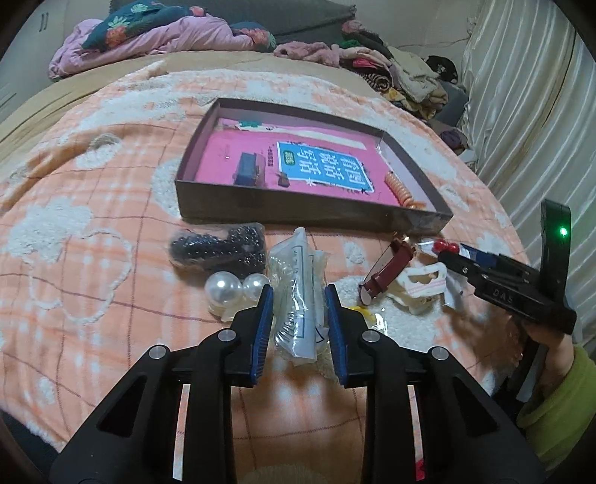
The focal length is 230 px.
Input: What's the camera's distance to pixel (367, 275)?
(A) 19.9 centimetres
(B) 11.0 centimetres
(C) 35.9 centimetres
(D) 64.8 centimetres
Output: A
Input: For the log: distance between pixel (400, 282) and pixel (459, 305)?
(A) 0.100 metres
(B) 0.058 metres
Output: A
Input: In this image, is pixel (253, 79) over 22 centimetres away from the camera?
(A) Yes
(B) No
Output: A
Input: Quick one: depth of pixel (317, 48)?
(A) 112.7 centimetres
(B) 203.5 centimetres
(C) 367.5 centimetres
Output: A
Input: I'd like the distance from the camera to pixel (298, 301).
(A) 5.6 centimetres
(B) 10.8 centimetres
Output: B
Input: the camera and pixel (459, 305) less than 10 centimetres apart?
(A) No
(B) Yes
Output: A
